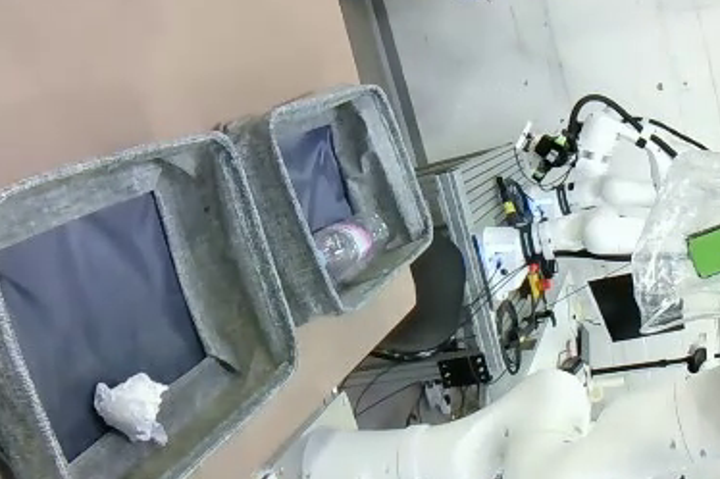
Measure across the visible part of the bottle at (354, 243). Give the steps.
Real size ≈ 6.1 cm
Opposite edges: (343, 222), (366, 267)
Size in pixels = sqrt((366 - 343)^2 + (267 - 222)^2) = 51 px
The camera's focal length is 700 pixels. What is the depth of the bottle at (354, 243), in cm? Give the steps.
Distance = focal length * real size / size in pixels = 700 * 6.1 / 51 = 83.7 cm
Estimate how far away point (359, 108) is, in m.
0.86
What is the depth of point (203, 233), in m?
0.59
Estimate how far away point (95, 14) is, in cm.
51.2
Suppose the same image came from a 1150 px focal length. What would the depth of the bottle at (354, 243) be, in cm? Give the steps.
Distance = focal length * real size / size in pixels = 1150 * 6.1 / 51 = 137.5 cm
